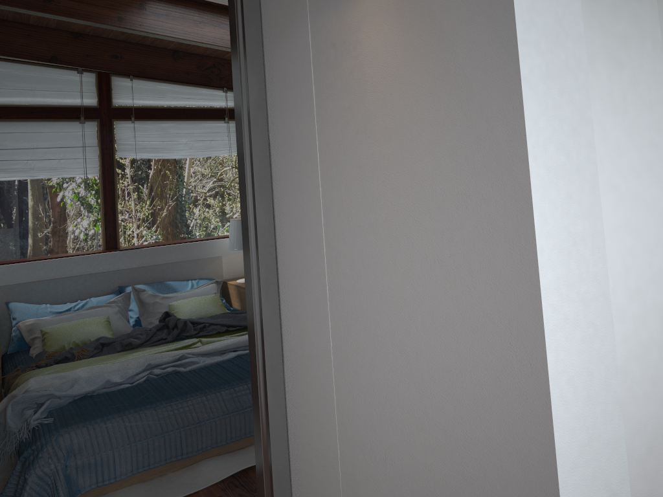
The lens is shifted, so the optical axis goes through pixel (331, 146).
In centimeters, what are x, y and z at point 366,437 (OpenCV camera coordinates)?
(7, 57, 110)

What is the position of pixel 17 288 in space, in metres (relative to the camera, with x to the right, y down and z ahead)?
(-2.52, 1.15, 4.54)

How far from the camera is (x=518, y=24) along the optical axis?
78 cm

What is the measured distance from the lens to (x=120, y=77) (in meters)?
5.26

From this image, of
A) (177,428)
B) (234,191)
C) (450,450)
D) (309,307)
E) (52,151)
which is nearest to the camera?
(450,450)

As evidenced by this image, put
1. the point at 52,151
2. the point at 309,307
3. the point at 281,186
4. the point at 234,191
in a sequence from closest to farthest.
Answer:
the point at 309,307, the point at 281,186, the point at 52,151, the point at 234,191

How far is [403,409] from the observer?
1003mm

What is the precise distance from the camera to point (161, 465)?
108 inches

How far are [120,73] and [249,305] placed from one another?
4436mm

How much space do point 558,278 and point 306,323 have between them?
67cm

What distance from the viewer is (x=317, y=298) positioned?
4.09 ft

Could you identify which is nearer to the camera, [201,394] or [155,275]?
[201,394]

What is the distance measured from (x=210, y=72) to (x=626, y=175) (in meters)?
4.61

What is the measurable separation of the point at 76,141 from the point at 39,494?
124 inches

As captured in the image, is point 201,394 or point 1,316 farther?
point 1,316

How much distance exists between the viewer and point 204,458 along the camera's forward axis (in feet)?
9.41

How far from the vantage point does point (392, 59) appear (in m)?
1.01

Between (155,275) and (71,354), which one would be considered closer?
(71,354)

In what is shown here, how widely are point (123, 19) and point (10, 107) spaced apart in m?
1.57

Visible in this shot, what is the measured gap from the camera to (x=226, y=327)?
400 cm

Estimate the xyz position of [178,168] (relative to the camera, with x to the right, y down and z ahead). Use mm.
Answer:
(-1492, 220, 5504)

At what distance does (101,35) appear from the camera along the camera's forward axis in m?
5.21

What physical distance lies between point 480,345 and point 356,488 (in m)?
0.52
